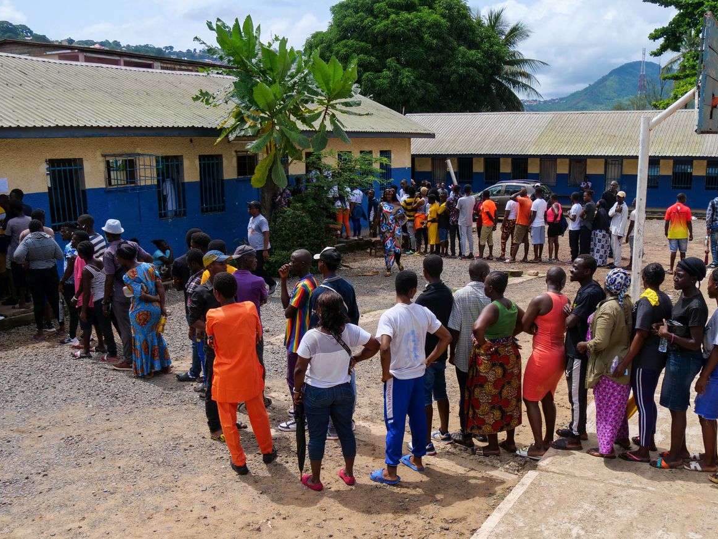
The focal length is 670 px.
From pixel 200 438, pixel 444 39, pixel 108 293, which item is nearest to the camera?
pixel 200 438

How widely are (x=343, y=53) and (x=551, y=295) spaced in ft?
100

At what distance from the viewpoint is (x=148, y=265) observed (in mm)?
7304

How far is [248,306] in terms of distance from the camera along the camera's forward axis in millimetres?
5204

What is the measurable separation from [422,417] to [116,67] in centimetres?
1369

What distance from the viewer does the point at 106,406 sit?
22.2ft

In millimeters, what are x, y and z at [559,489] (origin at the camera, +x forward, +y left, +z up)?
(4772, -1430, -1569)

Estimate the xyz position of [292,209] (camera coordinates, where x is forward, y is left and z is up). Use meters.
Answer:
(13.86, 1.39, 1.25)

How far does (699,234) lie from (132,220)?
1647 cm

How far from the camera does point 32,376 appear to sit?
769 centimetres

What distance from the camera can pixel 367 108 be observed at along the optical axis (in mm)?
21067

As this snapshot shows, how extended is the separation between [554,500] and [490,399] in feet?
3.39

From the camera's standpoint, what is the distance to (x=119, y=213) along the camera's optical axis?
12662mm

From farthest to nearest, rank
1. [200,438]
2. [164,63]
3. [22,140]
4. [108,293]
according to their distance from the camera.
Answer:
[164,63] > [22,140] > [108,293] > [200,438]

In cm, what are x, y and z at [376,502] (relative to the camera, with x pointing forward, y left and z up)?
(488, -13, -171)

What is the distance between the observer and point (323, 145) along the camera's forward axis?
44.4 feet

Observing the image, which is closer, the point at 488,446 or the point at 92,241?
the point at 488,446

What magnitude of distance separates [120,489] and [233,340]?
143cm

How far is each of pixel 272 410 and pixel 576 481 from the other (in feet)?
10.1

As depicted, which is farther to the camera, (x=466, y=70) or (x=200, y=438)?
(x=466, y=70)

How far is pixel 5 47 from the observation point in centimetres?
2288

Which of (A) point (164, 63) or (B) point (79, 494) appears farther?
(A) point (164, 63)

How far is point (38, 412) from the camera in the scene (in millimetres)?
6620
